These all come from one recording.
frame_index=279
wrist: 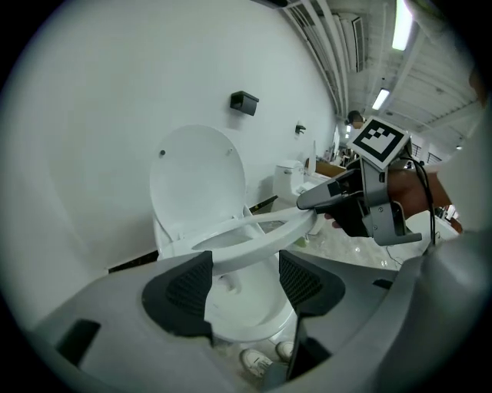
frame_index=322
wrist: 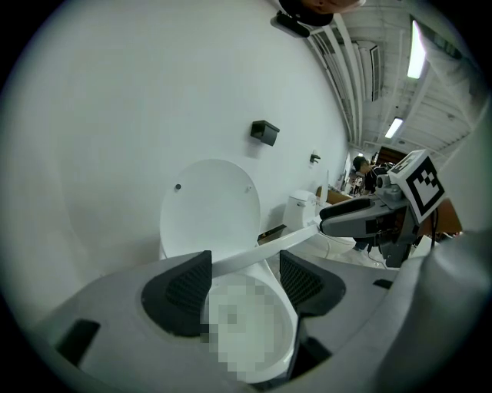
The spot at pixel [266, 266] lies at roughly 44.5 cm from the camera.
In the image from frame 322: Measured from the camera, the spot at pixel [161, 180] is 48.7 cm away.
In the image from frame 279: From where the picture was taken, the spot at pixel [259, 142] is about 100.6 cm away.
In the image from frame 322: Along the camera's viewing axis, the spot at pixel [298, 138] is 108.1 cm out.
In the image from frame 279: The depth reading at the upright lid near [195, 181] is 39.5 cm.
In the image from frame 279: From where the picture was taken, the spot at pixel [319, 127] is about 218.0 cm away.
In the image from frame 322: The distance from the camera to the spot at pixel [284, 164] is 107.2 cm.
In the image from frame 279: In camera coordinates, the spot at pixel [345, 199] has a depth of 13.0 cm.
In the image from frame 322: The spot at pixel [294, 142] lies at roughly 106.9 cm from the camera.
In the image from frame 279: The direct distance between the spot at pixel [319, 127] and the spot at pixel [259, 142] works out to 227.0 cm.
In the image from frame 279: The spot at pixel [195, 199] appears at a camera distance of 40.6 cm.
